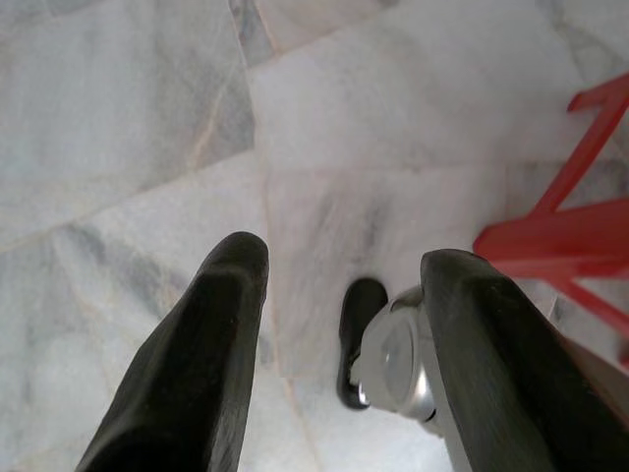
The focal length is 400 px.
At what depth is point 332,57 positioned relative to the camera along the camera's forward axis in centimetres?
65.7

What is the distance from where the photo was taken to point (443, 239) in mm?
636

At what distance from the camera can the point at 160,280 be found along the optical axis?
62.7cm

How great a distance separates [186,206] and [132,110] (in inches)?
7.23

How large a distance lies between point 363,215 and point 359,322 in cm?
16.5

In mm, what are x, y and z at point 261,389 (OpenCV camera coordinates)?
(-87, 242, 616)

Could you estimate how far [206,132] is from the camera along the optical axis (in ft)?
2.117

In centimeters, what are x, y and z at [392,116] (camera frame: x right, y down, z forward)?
(12.1, -19.1, 65.1)

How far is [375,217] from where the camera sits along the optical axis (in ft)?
2.089

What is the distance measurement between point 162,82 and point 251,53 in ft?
0.501

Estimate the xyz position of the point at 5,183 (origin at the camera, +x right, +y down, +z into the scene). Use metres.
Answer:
(-0.504, -0.081, 0.639)

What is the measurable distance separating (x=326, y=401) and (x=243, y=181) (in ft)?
1.208

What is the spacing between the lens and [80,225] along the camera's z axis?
634mm

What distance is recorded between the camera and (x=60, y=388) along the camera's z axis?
619 mm

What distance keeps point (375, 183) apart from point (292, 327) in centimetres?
26.4

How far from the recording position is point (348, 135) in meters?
0.647

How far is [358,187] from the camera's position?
640 millimetres

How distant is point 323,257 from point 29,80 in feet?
1.847
